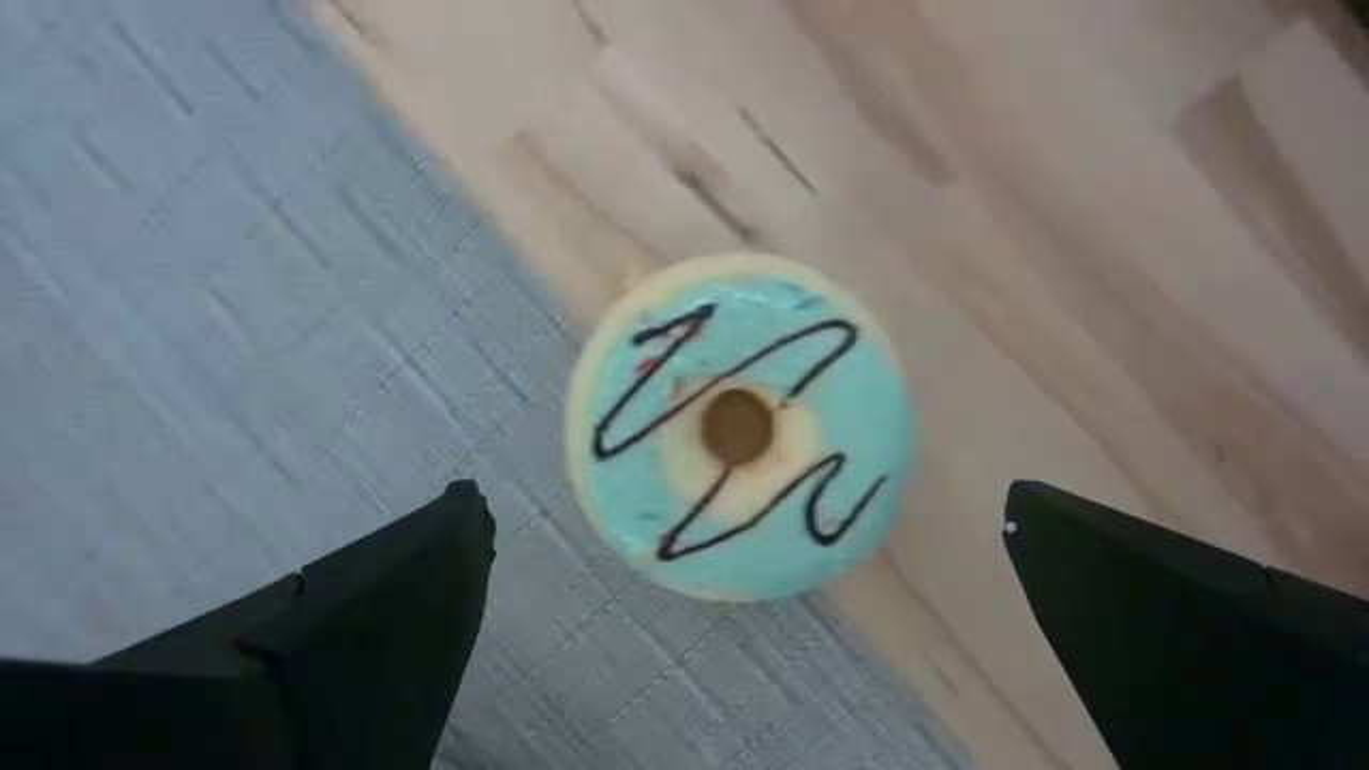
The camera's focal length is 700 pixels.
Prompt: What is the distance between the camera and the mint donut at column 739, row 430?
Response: The mint donut at column 739, row 430 has a depth from the camera of 16.6 centimeters.

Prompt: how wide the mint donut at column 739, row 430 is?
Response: The estimated width of the mint donut at column 739, row 430 is 7.9 centimeters.

